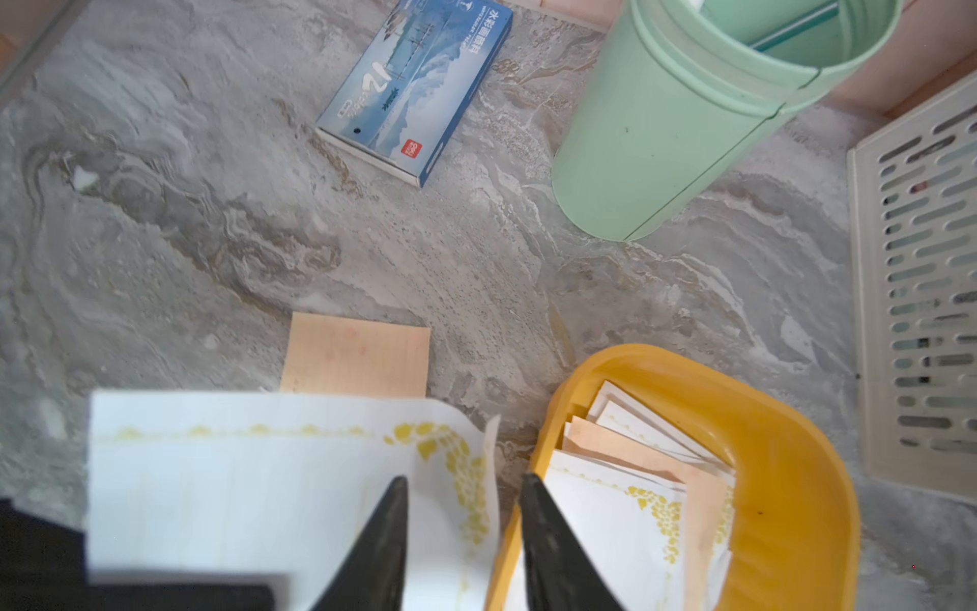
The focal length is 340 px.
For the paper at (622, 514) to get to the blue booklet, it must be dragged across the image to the left.
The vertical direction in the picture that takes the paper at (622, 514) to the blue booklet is up.
